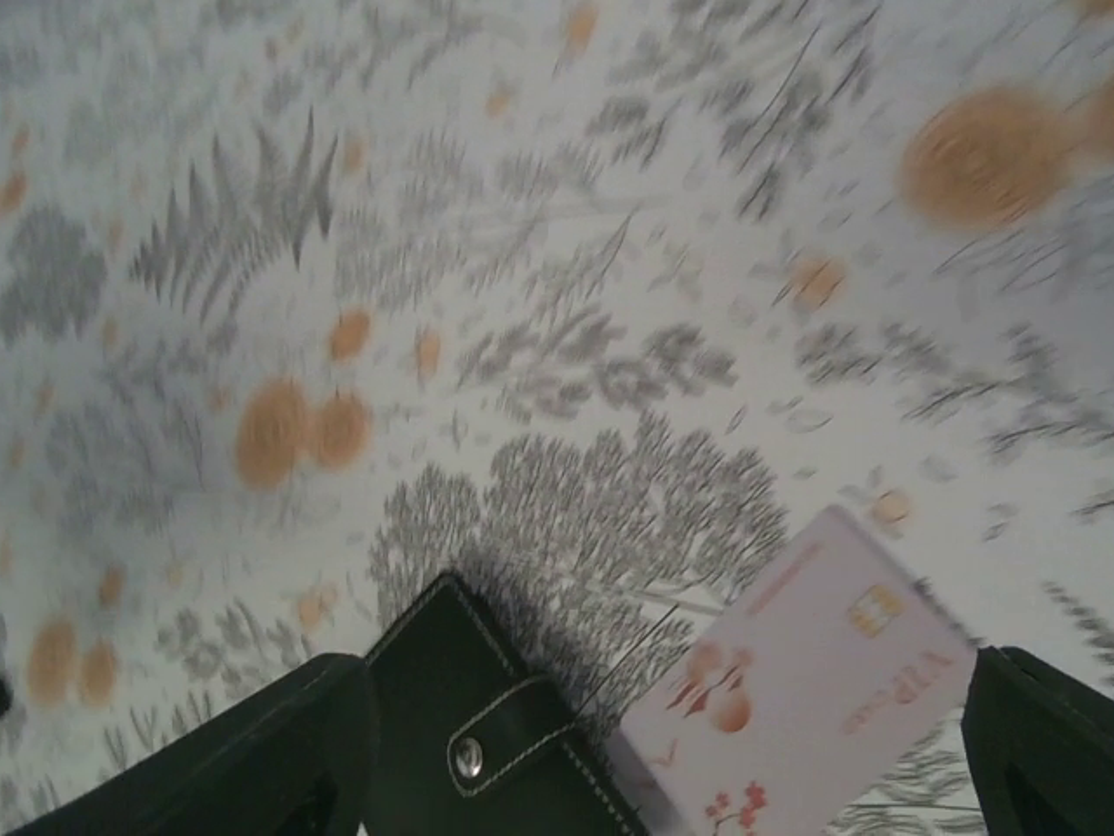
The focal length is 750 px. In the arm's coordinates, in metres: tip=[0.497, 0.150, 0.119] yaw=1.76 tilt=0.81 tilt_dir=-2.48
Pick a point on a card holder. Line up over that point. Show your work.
Card holder: pixel (488, 767)
Where the gripper would land: (863, 658)
Error right in the picture ~ -0.101 m
Error up in the picture ~ -0.031 m
Picture right, in the arm's axes = (cos(yaw), sin(yaw)) = (cos(1.76), sin(1.76)) = (-0.188, 0.982)
Picture up, in the arm's axes = (-sin(yaw), cos(yaw)) = (-0.982, -0.188)
Move = error right * picture right + error up * picture up = -0.101 * (-0.188, 0.982) + (-0.031) * (-0.982, -0.188) = (0.049, -0.093) m
New position = tip + move = (0.497, 0.150) + (0.049, -0.093) = (0.546, 0.057) m
Distance to move = sqrt(0.049**2 + (-0.093)**2) = 0.105 m
Lined up before the move (within 0.02 m)? 0.105 >= 0.02, so no
